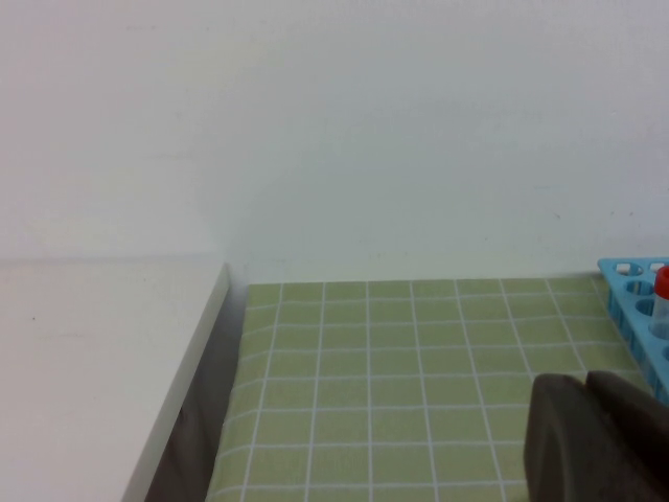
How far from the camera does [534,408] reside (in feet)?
0.373

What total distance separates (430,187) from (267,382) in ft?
0.882

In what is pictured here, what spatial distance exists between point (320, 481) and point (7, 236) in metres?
0.501

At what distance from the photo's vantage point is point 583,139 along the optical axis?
648 mm

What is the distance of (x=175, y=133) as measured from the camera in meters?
0.680

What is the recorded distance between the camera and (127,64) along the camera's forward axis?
0.646 meters

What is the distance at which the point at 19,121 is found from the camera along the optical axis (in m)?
0.688

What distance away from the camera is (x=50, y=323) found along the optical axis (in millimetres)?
652

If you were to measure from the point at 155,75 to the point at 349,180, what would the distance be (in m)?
0.226

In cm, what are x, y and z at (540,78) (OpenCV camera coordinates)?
(19.8, -17.3, 62.1)

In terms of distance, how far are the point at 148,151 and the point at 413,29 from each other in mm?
307

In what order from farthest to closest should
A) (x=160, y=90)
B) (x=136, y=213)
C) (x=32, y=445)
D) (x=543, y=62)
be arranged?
(x=136, y=213) → (x=160, y=90) → (x=543, y=62) → (x=32, y=445)

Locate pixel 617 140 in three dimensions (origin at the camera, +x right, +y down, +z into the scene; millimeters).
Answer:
(282, -118, 645)

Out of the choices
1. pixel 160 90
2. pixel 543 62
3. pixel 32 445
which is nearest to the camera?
pixel 32 445

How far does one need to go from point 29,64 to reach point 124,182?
150 millimetres

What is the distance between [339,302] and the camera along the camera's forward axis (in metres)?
0.722

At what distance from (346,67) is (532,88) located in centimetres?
18.3

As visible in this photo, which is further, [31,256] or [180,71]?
[31,256]

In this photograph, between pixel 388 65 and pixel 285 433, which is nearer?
pixel 285 433

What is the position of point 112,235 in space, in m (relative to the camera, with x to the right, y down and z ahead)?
(-0.263, -0.025, 0.752)

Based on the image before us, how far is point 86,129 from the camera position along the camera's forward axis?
2.253 ft

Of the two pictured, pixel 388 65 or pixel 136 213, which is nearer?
pixel 388 65

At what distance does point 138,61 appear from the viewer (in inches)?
25.36
